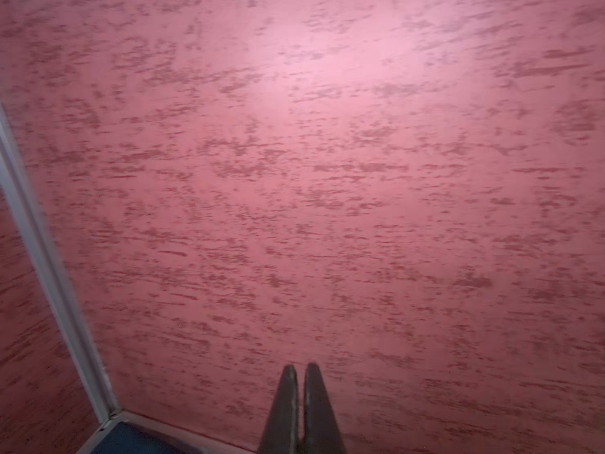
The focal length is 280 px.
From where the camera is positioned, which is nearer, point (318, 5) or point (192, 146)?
point (318, 5)

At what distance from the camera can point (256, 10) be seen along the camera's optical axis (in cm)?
33.4

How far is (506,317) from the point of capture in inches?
14.66

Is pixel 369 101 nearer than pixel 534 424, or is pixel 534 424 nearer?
pixel 369 101

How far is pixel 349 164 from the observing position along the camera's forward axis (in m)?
0.364

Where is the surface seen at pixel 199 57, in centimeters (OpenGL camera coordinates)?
(-14.1, 21.8, -37.3)

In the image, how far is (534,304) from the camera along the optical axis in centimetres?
35.7

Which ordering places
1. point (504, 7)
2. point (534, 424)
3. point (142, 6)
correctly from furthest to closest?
point (534, 424)
point (142, 6)
point (504, 7)

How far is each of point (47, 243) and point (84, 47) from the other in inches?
16.76

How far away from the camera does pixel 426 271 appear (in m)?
0.381

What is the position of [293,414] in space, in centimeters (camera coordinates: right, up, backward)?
(-0.2, -4.6, -7.3)

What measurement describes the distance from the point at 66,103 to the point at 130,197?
18.2 cm

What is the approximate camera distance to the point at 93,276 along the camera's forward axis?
0.607 metres

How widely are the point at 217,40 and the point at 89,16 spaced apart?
8.59 inches

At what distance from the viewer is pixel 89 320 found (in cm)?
67.2

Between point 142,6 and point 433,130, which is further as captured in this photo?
point 142,6

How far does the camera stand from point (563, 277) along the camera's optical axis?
338 millimetres

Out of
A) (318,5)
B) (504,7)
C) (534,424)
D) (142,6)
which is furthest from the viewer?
(534,424)

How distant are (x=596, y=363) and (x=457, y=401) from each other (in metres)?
0.177

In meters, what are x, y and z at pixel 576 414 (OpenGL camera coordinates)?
(0.374, -0.239, -0.389)

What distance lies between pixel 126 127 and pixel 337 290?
0.423m

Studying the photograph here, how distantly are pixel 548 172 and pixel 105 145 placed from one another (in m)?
0.640

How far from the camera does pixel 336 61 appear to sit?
0.329 m
